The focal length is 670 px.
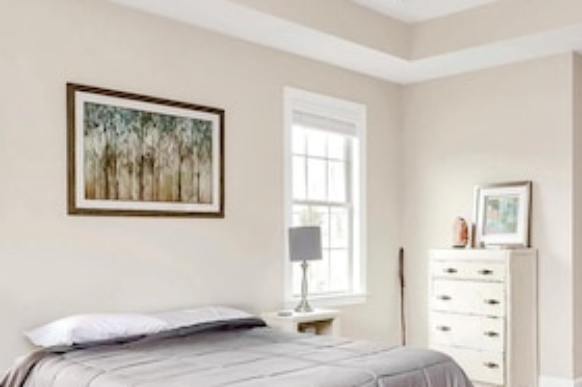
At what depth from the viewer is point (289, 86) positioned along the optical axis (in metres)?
5.31

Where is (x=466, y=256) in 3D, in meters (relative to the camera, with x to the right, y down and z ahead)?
(1.37, 0.49, 5.02)

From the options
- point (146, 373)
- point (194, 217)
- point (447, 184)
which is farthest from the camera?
point (447, 184)

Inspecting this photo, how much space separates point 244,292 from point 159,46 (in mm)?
1755

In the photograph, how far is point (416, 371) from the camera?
121 inches

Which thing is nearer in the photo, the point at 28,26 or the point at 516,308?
the point at 28,26

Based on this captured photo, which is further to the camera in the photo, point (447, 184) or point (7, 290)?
point (447, 184)

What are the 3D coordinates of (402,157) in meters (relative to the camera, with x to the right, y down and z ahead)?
(1.04, -0.33, 6.13)

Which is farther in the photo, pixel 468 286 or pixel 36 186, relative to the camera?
pixel 468 286

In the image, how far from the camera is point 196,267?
471 centimetres

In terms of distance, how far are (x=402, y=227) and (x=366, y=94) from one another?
125 cm

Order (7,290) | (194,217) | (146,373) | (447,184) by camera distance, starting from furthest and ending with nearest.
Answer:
(447,184)
(194,217)
(7,290)
(146,373)

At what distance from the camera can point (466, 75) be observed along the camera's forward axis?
5653mm

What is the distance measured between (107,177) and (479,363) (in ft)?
9.55

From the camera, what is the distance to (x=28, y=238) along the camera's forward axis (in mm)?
4022

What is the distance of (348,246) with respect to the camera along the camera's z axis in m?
5.75

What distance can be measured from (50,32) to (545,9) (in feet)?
10.2

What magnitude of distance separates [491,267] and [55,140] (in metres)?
3.02

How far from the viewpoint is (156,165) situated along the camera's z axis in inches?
179

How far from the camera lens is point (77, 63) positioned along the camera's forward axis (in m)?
4.28

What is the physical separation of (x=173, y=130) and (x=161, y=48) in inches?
20.6

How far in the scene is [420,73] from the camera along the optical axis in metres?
5.77

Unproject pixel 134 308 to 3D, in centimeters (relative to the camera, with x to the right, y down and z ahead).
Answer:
(-94, 73, 439)
